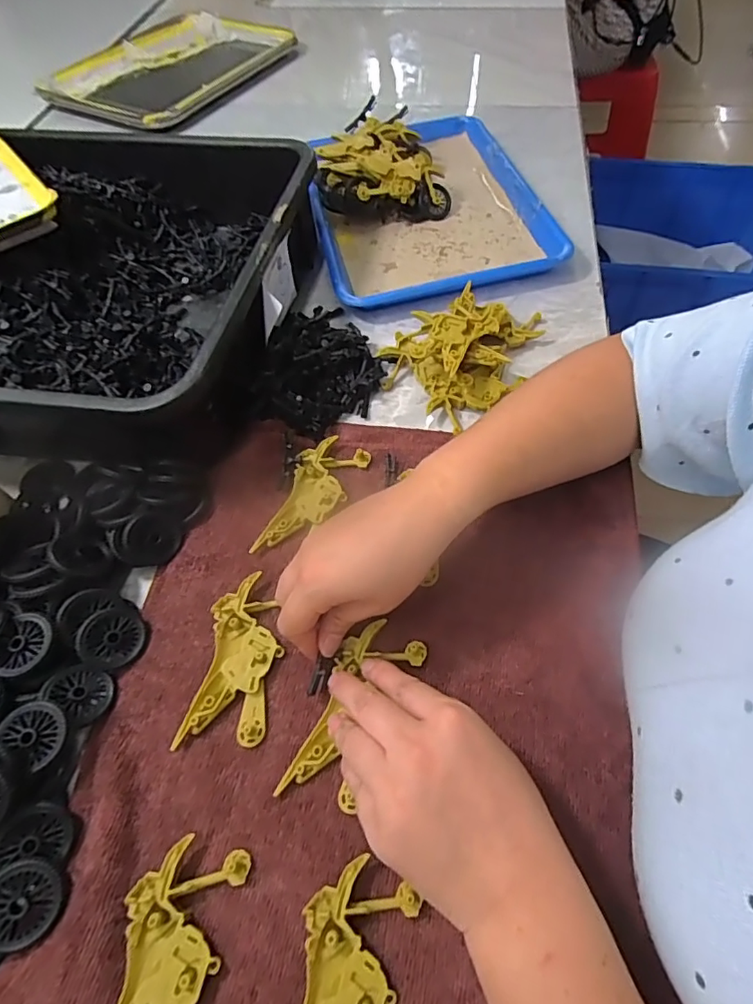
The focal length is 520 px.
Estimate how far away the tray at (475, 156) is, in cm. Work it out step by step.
Edges: (331, 287), (568, 235)
Actual size ≈ 28.2 cm
Size in pixels = √((568 - 331)² + (287 - 235)²) = 243 px
Depth = focal length × actual size / size in pixels = 520 × 28.2 / 243 = 60.3 cm
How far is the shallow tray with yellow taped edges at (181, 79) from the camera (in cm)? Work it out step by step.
Edges: (36, 90), (296, 37)
Actual size ≈ 43.0 cm
Size in pixels = √((296 - 36)² + (90 - 37)²) = 265 px
Depth = focal length × actual size / size in pixels = 520 × 43.0 / 265 = 84.4 cm
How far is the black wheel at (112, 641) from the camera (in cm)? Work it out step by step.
Edges: (74, 637), (149, 637)
Actual size ≈ 4.8 cm
Size in pixels = 149 - 74 = 75 px
Depth = focal length × actual size / size in pixels = 520 × 4.8 / 75 = 33.3 cm
